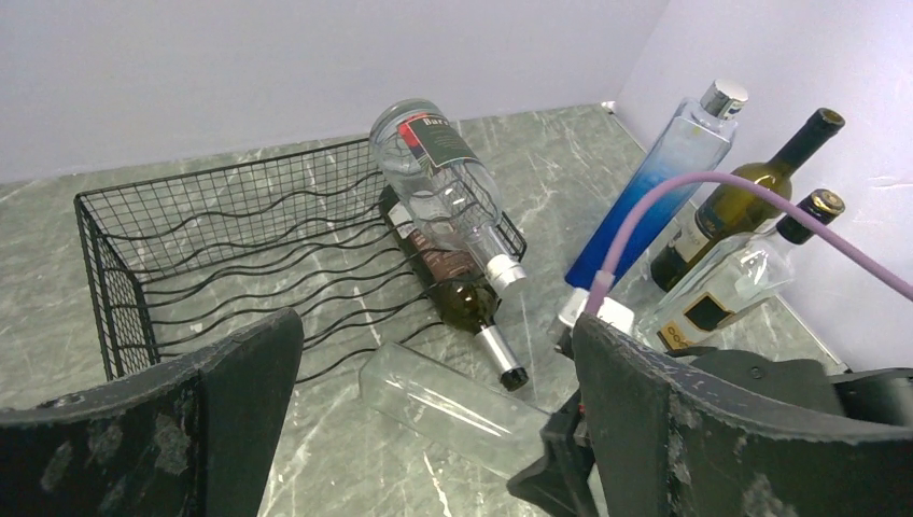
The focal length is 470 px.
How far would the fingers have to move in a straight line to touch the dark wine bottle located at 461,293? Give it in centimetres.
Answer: That's about 37.2 cm.
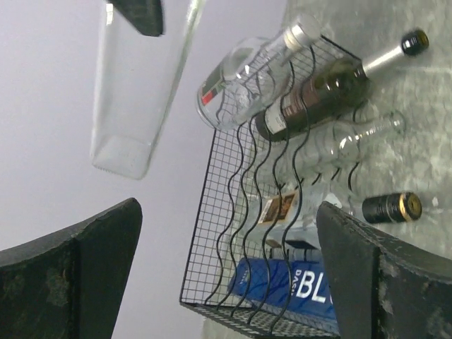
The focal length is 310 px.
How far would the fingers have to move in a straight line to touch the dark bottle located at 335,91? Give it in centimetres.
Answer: That's about 32.2 cm.
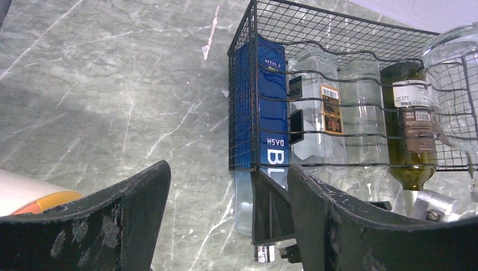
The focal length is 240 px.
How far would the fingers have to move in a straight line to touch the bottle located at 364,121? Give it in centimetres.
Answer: That's about 27.4 cm.
